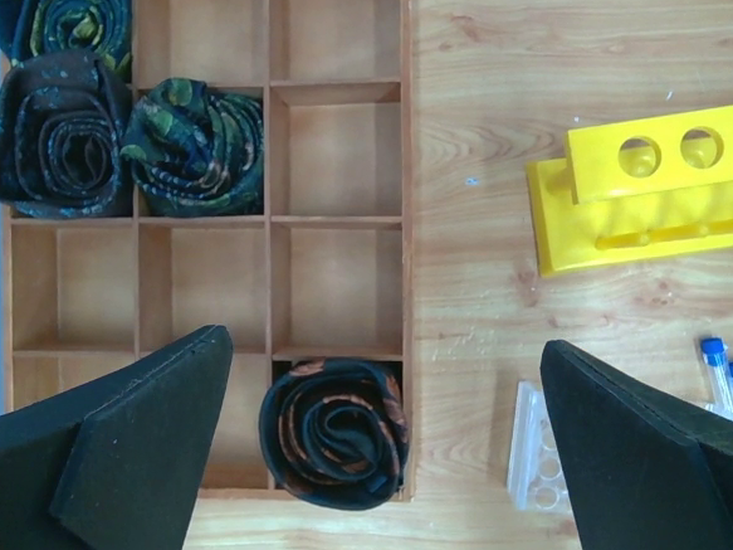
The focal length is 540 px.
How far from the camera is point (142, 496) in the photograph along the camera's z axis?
3.98 inches

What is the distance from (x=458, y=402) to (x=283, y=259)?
0.153 metres

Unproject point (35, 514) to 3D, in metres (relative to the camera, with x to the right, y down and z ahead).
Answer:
(-0.043, 0.031, 0.071)

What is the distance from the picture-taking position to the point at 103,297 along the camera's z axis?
15.45 inches

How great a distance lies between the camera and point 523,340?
1.207ft

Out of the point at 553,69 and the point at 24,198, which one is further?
the point at 553,69

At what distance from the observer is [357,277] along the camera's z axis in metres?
0.375

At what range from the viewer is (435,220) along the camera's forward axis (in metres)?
0.373

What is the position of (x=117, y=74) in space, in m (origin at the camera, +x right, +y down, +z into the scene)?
(-0.154, -0.124, 0.339)

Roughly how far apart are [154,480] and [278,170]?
0.271m

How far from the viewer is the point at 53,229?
391mm

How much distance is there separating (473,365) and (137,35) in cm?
30.4

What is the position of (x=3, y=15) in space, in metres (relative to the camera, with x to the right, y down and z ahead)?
(-0.222, -0.158, 0.335)

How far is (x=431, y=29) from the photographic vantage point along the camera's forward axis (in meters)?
0.372

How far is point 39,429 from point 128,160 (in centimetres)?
28.4

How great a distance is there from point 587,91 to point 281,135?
210 millimetres

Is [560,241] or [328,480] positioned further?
[560,241]

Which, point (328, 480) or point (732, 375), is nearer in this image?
point (328, 480)

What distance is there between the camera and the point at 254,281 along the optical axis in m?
0.382

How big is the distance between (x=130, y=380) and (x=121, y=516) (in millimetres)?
24

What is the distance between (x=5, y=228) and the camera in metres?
0.350
